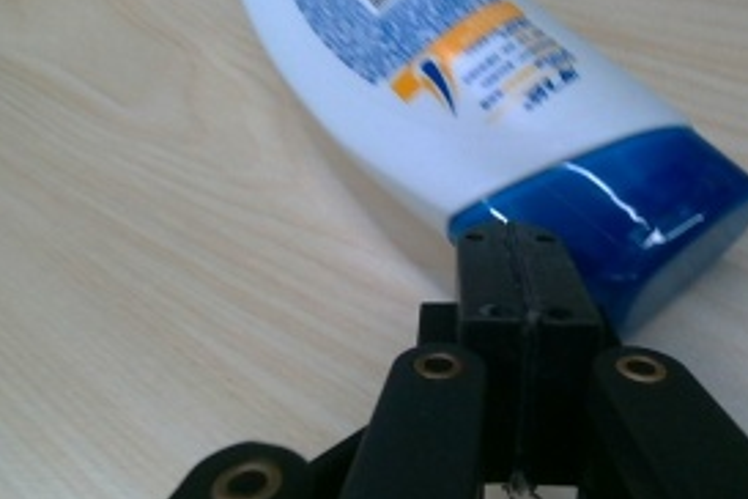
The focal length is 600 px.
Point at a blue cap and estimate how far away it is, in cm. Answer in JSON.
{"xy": [645, 204], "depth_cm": 11.3}
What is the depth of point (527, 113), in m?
0.124
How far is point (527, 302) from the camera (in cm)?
7.8
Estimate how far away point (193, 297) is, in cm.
15.2
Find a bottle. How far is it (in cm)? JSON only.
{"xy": [489, 116], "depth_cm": 12.7}
